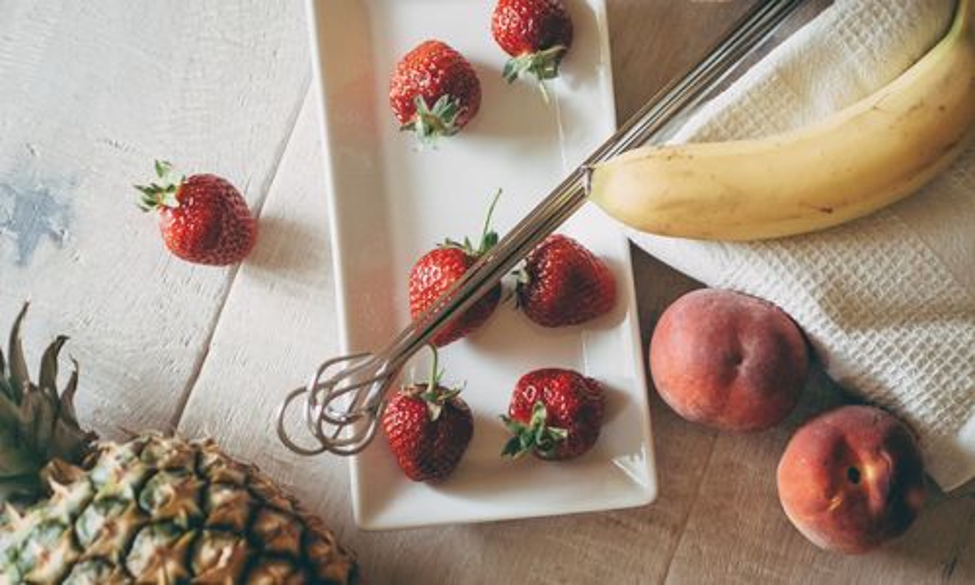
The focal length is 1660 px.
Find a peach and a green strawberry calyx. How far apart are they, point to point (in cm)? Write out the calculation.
Peach: at (728, 359), depth ≈ 70.3 cm
Green strawberry calyx: at (433, 390), depth ≈ 72.5 cm
Gap across the image ≈ 12.6 cm
Depth gap = 72.5 − 70.3 = 2.2 cm
Distance = √(gap across the image² + depth gap²) = √(12.6² + 2.2²) = 12.8 cm
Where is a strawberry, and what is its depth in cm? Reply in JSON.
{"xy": [445, 279], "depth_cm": 72.3}
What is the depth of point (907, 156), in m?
0.686
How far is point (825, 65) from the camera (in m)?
0.716
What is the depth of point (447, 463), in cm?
73.0
